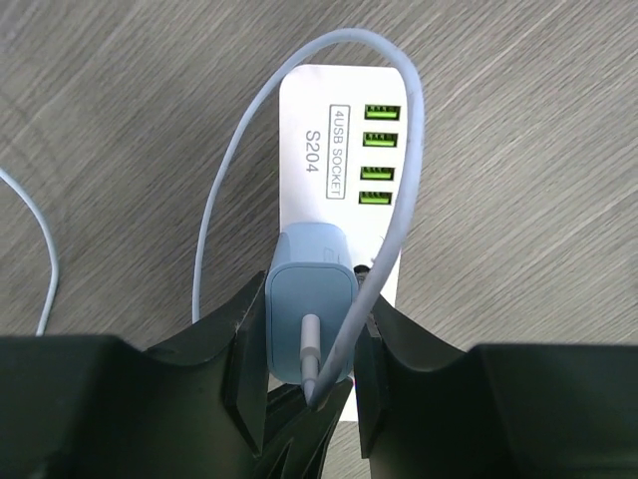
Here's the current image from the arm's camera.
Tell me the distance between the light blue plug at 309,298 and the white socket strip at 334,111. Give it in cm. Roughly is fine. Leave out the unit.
8
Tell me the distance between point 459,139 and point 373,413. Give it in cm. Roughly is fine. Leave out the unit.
14
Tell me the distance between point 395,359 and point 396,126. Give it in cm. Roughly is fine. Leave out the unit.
10
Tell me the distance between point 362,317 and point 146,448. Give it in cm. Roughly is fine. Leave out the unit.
6
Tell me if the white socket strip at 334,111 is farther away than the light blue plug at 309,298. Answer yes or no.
yes
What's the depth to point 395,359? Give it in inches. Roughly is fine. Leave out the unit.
3
